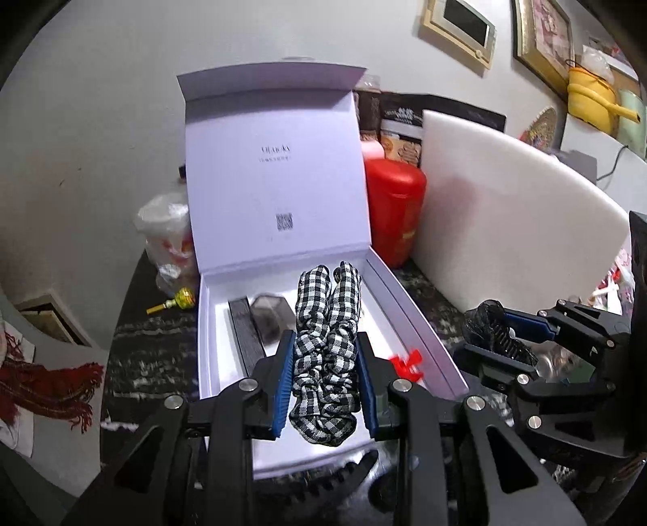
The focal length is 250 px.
Query: What's the range from the camera to the surface at (439, 296)?
Result: about 343 millimetres
Query: Work out how far the surface at (209, 266) is from the camera's viewpoint.
Result: about 273 millimetres
Query: Check: the surface at (333, 253) nearer than 170 millimetres to camera? Write 1 for yes and 0 for no.
Result: 0
Query: From this vantage point, how far off is the surface at (453, 127)?
Result: about 235 millimetres
Query: Is it more than 580 millimetres from the camera to the surface at (220, 106)? Write 1 for yes and 0 for no.
Result: 0
Query: In this picture, how far from the camera is the surface at (414, 337)?
Result: about 255 millimetres
Query: Tell me how far it is between the surface at (154, 201) and the surface at (220, 106).
Result: about 145 millimetres
Query: what is distance of the surface at (154, 201) to the camera
Result: about 256 millimetres
